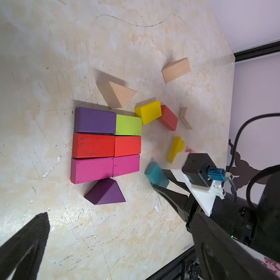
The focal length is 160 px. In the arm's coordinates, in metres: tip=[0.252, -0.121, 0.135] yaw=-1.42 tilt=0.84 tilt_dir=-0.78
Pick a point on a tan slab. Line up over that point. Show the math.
Tan slab: at (185, 121)
Where the gripper would land: (49, 178)
Offset right in the image ≈ 0.327 m
Offset up in the image ≈ 0.079 m
Image right, in the arm's axes = (cos(yaw), sin(yaw)) = (cos(-1.42), sin(-1.42)) = (0.150, -0.989)
Image up, in the arm's axes = (-sin(yaw), cos(yaw)) = (0.989, 0.150)
Move = offset right × image right + offset up × image up = 0.327 × (0.150, -0.989) + 0.079 × (0.989, 0.150) = (0.127, -0.312) m
New position = tip + move = (0.252, -0.121) + (0.127, -0.312) = (0.379, -0.433) m
Length of the move = √(0.127² + (-0.312)²) = 0.337 m
Lined up to begin with (within 0.02 m)? 0.337 ≥ 0.02, so no
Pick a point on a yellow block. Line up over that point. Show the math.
Yellow block: at (148, 111)
Where the gripper would land: (49, 178)
Offset right in the image ≈ 0.168 m
Offset up in the image ≈ 0.087 m
Image right, in the arm's axes = (cos(yaw), sin(yaw)) = (cos(-1.42), sin(-1.42)) = (0.150, -0.989)
Image up, in the arm's axes = (-sin(yaw), cos(yaw)) = (0.989, 0.150)
Move = offset right × image right + offset up × image up = 0.168 × (0.150, -0.989) + 0.087 × (0.989, 0.150) = (0.111, -0.153) m
New position = tip + move = (0.252, -0.121) + (0.111, -0.153) = (0.363, -0.274) m
Length of the move = √(0.111² + (-0.153)²) = 0.189 m
Lined up to begin with (within 0.02 m)? 0.189 ≥ 0.02, so no
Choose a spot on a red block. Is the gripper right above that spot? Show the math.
Red block: at (168, 118)
Where the gripper would land: (49, 178)
Offset right in the image ≈ 0.237 m
Offset up in the image ≈ 0.080 m
Image right, in the arm's axes = (cos(yaw), sin(yaw)) = (cos(-1.42), sin(-1.42)) = (0.150, -0.989)
Image up, in the arm's axes = (-sin(yaw), cos(yaw)) = (0.989, 0.150)
Move = offset right × image right + offset up × image up = 0.237 × (0.150, -0.989) + 0.080 × (0.989, 0.150) = (0.115, -0.222) m
New position = tip + move = (0.252, -0.121) + (0.115, -0.222) = (0.367, -0.343) m
Length of the move = √(0.115² + (-0.222)²) = 0.250 m
Lined up (within 0.02 m)? 0.250 ≥ 0.02, so no
